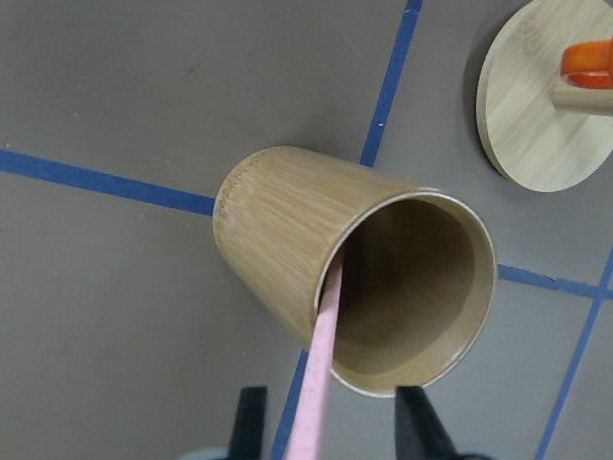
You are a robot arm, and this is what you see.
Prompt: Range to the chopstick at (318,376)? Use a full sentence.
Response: The estimated depth of the chopstick at (318,376) from the camera is 6.4 inches.

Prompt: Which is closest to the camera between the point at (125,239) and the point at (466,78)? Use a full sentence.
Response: Of the point at (125,239) and the point at (466,78), the camera is closer to the point at (125,239).

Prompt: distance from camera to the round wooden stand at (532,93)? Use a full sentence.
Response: The camera's distance to the round wooden stand at (532,93) comes out to 14.0 inches.

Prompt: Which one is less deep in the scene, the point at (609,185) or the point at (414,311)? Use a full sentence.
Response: Of the point at (609,185) and the point at (414,311), the camera is closer to the point at (414,311).

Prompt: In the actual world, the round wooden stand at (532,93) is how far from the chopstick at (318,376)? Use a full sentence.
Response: The straight-line distance between the round wooden stand at (532,93) and the chopstick at (318,376) is 10.7 inches.

